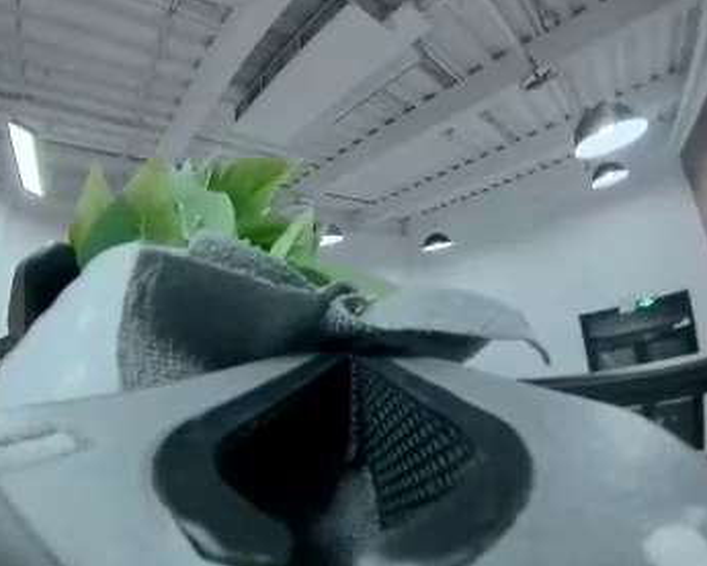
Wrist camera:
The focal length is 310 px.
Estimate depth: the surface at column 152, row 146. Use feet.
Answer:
8.9 feet or so.
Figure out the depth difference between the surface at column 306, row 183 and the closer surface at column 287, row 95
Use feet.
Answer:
That's about 7.1 feet.
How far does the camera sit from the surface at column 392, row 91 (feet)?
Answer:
Roughly 7.8 feet.
